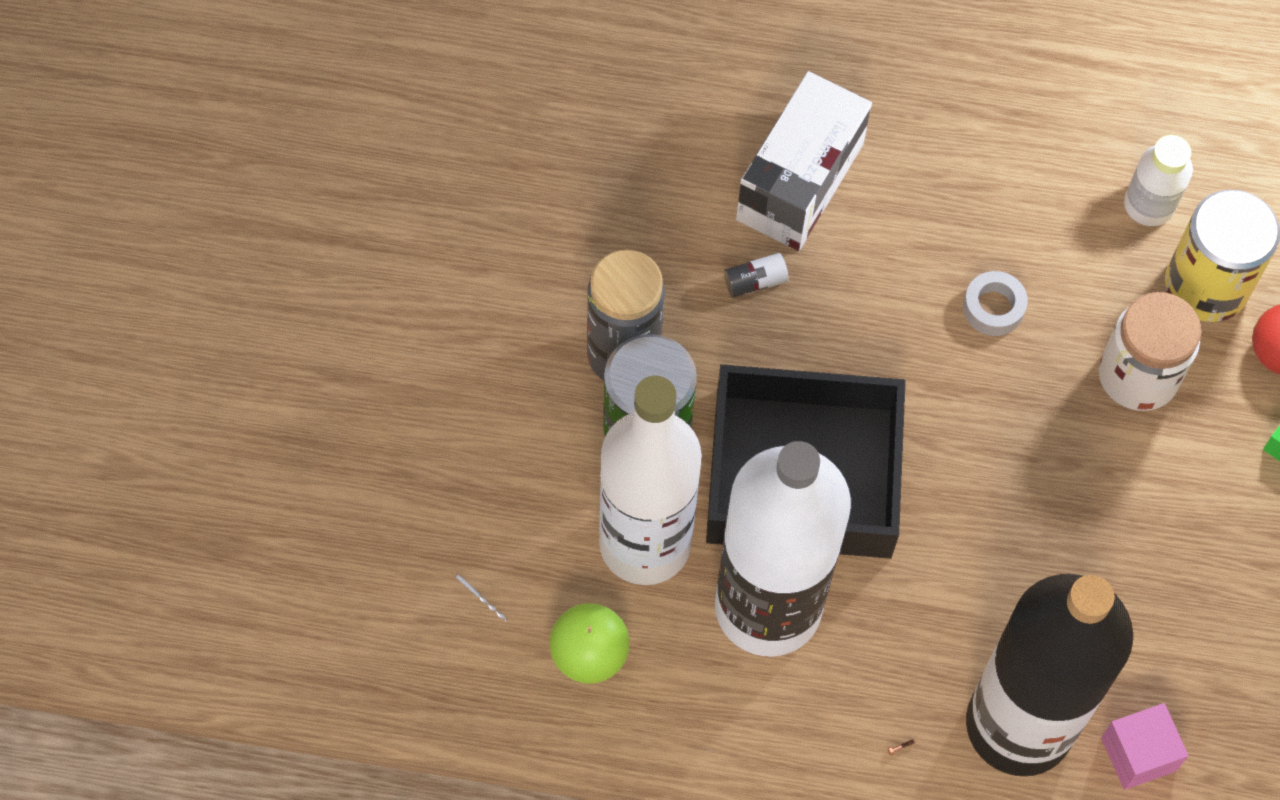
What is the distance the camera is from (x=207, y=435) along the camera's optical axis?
2.116m

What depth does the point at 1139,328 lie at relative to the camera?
2065 millimetres

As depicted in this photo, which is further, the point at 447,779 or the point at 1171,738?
the point at 447,779

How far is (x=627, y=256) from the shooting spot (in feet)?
6.662

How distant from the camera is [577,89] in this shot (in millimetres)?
2257

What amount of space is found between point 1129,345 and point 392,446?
613 mm

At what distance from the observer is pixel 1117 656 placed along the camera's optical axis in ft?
5.896

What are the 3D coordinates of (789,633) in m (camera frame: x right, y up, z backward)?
(0.118, -0.184, -2.001)

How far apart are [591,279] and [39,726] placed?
125.6 centimetres

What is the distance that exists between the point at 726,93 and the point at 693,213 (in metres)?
0.125

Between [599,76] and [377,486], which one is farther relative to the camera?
[599,76]

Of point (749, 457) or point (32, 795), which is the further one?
point (32, 795)

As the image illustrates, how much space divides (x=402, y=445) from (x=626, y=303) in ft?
0.796

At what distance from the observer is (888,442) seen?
212.4cm

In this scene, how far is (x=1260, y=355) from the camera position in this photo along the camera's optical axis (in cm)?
213.5

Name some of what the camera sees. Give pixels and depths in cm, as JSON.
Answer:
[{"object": "cube", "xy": [1144, 746], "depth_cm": 197.9}, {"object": "bottle", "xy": [780, 548], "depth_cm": 183.2}]

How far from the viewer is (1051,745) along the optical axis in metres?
1.934

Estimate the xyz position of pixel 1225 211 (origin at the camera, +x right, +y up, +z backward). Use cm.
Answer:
(48.5, 15.6, -209.8)
